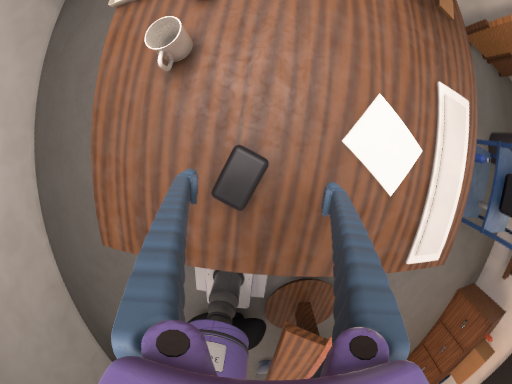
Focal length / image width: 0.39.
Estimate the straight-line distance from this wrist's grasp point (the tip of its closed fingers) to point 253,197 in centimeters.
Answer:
18.4

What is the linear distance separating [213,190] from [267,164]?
13.7cm

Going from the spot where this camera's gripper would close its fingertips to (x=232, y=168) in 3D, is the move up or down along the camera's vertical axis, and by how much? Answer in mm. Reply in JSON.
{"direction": "up", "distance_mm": 49}

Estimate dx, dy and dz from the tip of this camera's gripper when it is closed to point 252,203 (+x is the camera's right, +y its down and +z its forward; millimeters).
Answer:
(-16, 31, 187)

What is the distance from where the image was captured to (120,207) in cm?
50.0

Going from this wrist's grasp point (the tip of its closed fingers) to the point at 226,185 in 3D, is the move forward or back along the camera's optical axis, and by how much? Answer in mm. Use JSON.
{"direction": "forward", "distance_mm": 146}

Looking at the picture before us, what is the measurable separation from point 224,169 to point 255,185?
0.257 feet

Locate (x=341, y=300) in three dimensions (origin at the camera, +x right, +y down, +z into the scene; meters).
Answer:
(0.043, 0.054, 0.084)

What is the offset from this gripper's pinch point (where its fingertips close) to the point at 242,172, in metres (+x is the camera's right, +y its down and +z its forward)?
(-0.037, -0.040, 0.138)

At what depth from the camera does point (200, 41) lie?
0.389 meters

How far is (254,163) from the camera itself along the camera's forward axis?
1.429 feet

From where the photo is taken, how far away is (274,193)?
1.583 ft

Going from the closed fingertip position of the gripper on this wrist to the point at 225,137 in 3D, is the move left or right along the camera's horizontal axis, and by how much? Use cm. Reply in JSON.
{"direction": "left", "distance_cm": 7.8}

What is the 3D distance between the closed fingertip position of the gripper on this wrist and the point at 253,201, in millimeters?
188

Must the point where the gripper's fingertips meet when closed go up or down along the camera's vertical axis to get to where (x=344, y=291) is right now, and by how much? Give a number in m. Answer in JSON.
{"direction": "down", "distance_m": 0.052}

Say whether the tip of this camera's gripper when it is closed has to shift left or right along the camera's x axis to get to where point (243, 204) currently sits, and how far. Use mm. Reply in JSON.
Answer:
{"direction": "left", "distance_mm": 36}

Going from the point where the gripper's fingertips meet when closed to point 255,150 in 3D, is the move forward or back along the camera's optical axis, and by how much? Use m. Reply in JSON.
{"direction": "forward", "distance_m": 0.155}

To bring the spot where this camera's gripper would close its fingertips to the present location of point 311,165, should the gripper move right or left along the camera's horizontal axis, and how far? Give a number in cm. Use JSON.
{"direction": "right", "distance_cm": 12.5}

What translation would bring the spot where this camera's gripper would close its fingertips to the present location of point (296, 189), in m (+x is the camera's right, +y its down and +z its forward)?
(0.091, -0.003, 0.176)

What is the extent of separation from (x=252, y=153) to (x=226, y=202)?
12.7cm
